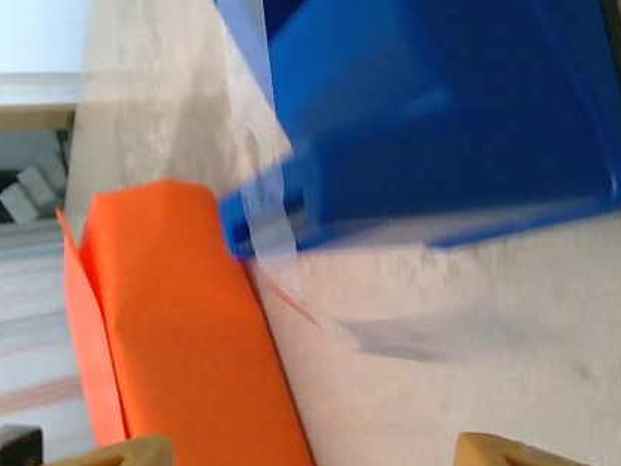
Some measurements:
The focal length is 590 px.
<question>depth check: the spot at <303, 159> vs the spot at <533, 351>, which is farther</question>
<answer>Of the spot at <303, 159> and the spot at <533, 351>, the more distant from the viewpoint is the spot at <533, 351>.</answer>
<question>Find the distance between the spot at <9, 365> and the camera. Answer in cm.</question>
<answer>The depth of the spot at <9, 365> is 86.4 cm.</answer>
<question>distance from camera to the spot at <238, 383> in cm?</question>
<answer>From the lens, the spot at <238, 383> is about 25.3 cm away.</answer>
<question>Let me know the depth of the spot at <559, 278>. Answer in cm.</question>
<answer>Measured from the camera, the spot at <559, 278> is 13.1 cm away.</answer>
<question>Camera-to-spot at <153, 351> range in cm?</question>
<answer>Seen from the camera, the spot at <153, 351> lies at a depth of 24.5 cm.</answer>
<question>please estimate depth for the spot at <114, 102>
Answer in cm.</question>
<answer>The estimated depth of the spot at <114, 102> from the camera is 49.1 cm.</answer>
<question>What is the distance between the spot at <559, 278> and the spot at <238, 383>, measured point to point in cm?</question>
<answer>From the spot at <559, 278> to the spot at <238, 383> it is 15.9 cm.</answer>
